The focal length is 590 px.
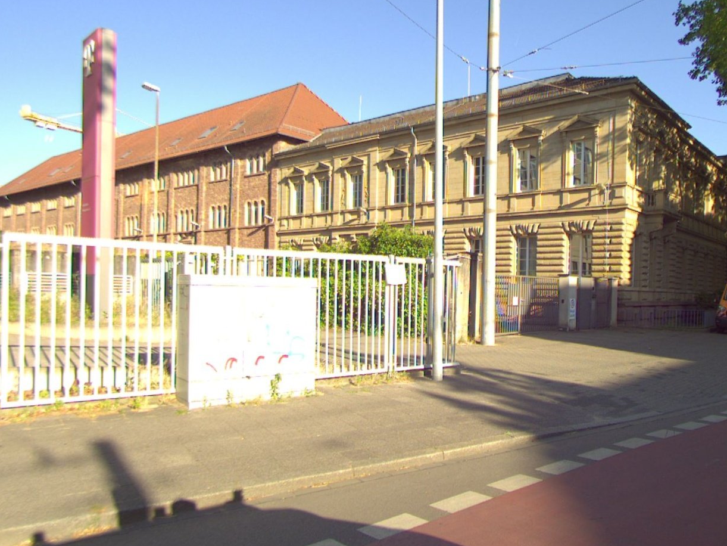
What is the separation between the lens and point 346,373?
29.6 ft

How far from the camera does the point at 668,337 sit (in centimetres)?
1911

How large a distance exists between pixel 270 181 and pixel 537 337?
2840cm

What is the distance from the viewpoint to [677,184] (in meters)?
30.0

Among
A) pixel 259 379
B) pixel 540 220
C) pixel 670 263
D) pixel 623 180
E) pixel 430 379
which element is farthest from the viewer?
pixel 670 263

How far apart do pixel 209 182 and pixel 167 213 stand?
249 inches

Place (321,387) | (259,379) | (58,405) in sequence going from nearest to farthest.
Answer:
(58,405)
(259,379)
(321,387)

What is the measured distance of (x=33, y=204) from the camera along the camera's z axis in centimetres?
7160

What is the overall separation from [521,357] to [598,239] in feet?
48.3

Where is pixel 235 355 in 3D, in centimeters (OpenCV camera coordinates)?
(-157, 98, 739)

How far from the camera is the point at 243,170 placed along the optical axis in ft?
146

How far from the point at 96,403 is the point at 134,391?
440mm

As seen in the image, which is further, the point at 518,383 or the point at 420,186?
the point at 420,186

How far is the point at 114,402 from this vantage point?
7033 millimetres

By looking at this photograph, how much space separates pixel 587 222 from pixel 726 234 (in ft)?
70.3

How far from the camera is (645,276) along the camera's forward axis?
26.4m

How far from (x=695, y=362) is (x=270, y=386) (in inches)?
405

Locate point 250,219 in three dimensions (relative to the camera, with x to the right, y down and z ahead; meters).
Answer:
(-8.08, -3.69, 43.62)

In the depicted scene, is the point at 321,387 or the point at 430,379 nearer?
the point at 321,387

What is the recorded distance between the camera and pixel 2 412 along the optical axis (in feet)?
21.2

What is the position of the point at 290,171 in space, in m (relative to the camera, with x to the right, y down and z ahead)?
(-4.83, -6.51, 40.36)

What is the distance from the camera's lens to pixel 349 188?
3676cm
